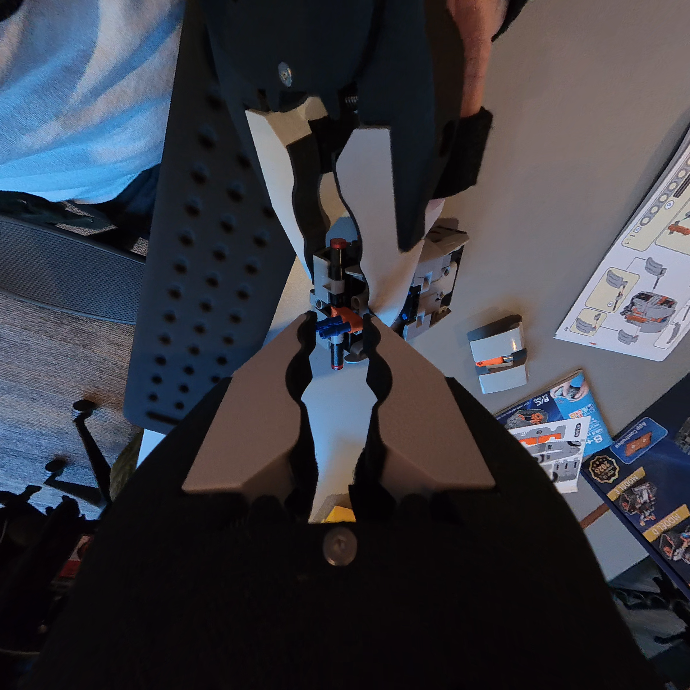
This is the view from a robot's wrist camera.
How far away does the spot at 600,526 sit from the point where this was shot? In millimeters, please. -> 423 mm
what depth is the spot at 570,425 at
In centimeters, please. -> 32.2 cm
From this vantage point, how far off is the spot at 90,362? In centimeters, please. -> 104.0 cm
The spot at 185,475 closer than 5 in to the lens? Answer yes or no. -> yes
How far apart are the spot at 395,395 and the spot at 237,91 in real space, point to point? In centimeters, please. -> 13.0 cm
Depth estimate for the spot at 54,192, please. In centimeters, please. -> 29.1 cm
